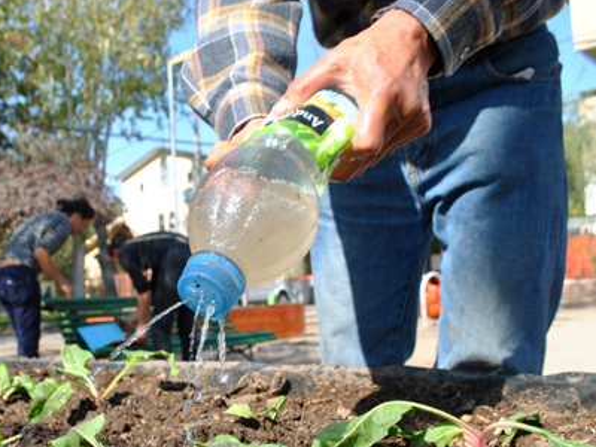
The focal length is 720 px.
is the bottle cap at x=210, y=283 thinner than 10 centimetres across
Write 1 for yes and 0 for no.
1

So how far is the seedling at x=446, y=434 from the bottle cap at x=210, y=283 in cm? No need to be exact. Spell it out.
Twenty-two centimetres

